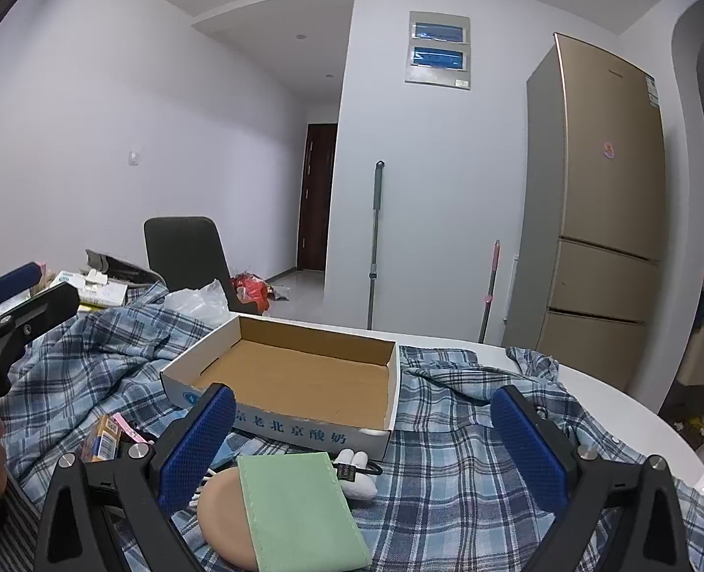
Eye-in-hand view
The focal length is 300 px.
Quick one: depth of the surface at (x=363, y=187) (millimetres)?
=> 1437 millimetres
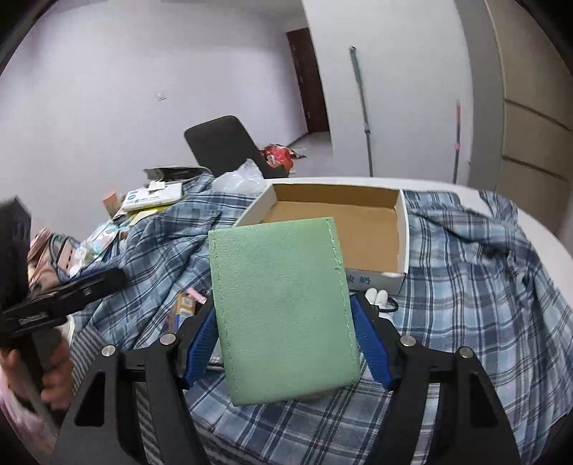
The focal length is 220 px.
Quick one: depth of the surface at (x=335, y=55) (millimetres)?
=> 958 millimetres
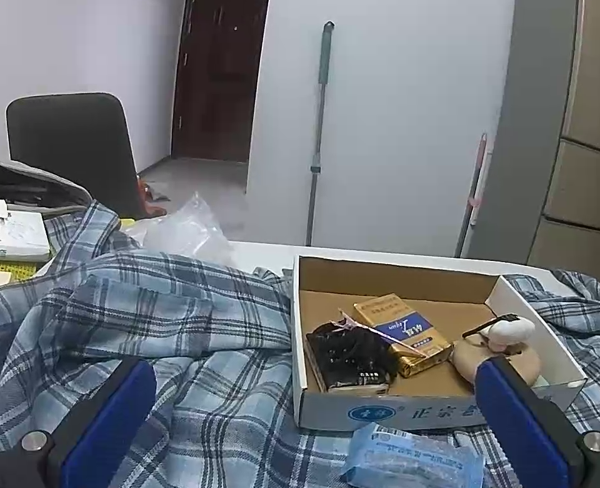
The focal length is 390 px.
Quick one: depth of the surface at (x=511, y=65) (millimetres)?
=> 1217 millimetres
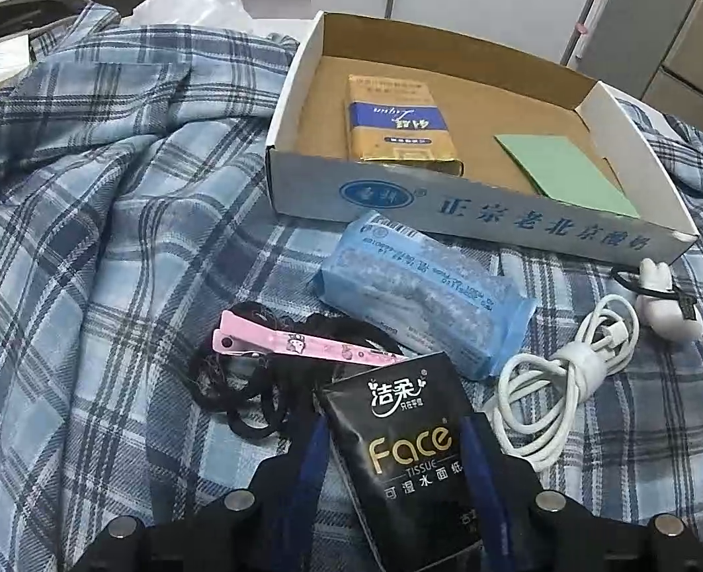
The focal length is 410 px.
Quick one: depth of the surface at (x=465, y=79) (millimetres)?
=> 296 millimetres
